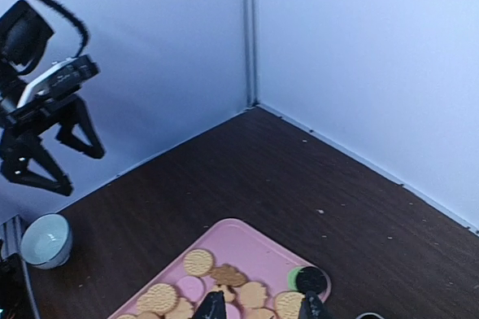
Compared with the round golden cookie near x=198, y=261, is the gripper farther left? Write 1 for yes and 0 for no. 0
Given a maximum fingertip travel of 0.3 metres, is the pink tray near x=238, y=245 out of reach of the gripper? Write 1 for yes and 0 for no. 1
